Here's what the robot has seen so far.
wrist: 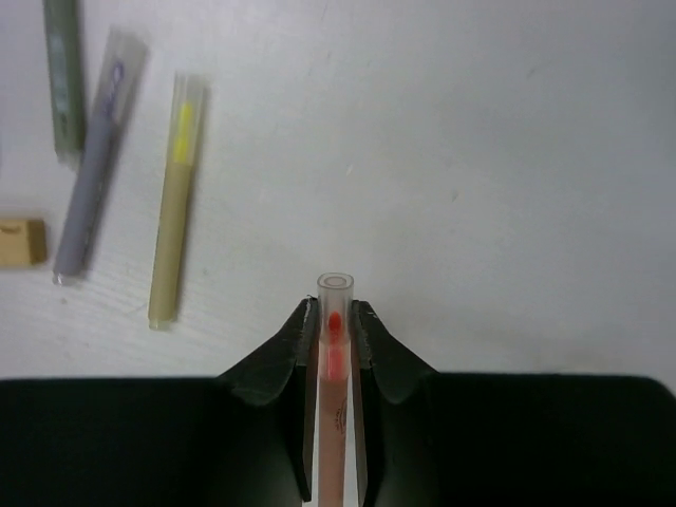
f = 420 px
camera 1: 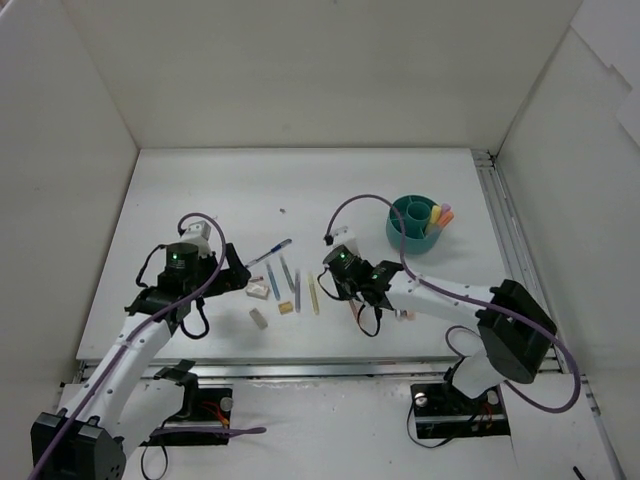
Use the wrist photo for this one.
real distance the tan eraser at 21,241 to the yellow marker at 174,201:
69 mm
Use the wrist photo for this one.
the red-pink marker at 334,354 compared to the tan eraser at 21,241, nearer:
the red-pink marker
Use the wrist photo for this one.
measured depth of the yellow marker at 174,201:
186 mm
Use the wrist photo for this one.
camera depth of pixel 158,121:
184 mm
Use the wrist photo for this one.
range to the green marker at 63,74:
174 mm
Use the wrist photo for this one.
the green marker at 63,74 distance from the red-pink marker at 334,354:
162 mm
